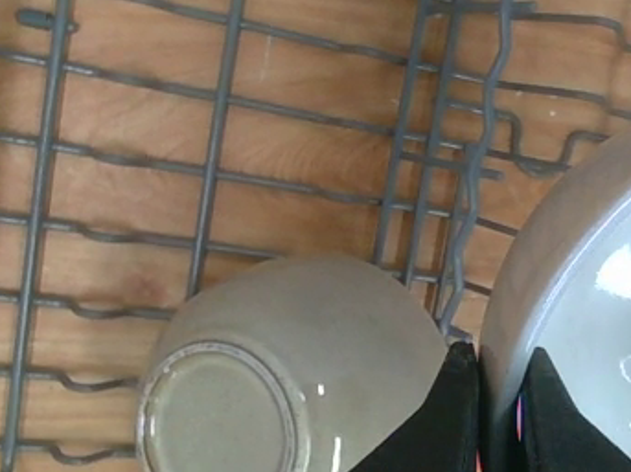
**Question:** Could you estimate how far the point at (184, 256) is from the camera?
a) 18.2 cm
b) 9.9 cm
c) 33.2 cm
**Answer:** c

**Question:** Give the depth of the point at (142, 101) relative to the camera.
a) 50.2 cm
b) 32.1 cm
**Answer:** b

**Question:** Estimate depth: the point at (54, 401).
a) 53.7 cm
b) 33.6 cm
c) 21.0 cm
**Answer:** b

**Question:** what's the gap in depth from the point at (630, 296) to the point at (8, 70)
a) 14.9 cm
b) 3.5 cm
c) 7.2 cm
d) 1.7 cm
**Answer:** a

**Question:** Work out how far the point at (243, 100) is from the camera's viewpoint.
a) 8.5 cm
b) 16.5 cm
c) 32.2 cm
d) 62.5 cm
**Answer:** c

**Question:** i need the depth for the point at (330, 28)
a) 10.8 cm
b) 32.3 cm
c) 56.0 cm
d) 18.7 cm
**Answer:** b

